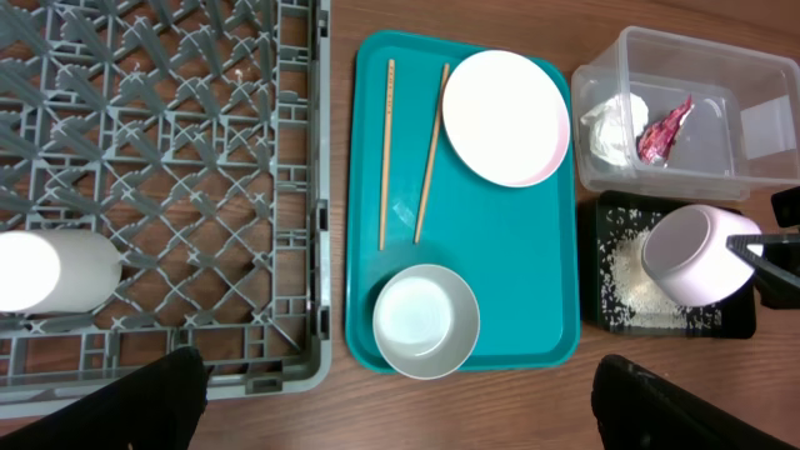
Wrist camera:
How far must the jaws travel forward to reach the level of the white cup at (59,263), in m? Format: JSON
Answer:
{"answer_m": 0.183}
